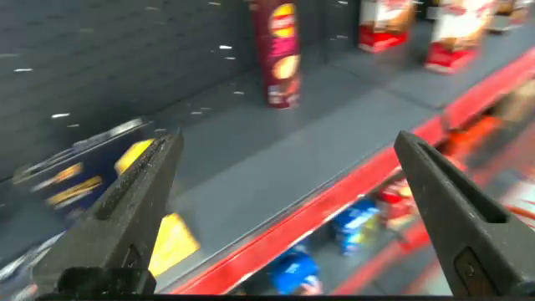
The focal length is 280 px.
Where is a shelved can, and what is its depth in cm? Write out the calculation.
Position in the image: (280, 54)
Endpoints: (258, 54), (298, 51)
Size in the image = √((298 - 258)² + (54 - 51)²) = 40 px
True size ≈ 6.8 cm
Distance from the camera = focal length · true size / size in the image = 280 · 6.8 / 40 = 47.6 cm
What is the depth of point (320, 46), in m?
0.594
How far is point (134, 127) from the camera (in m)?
0.367
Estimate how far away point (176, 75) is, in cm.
46.9
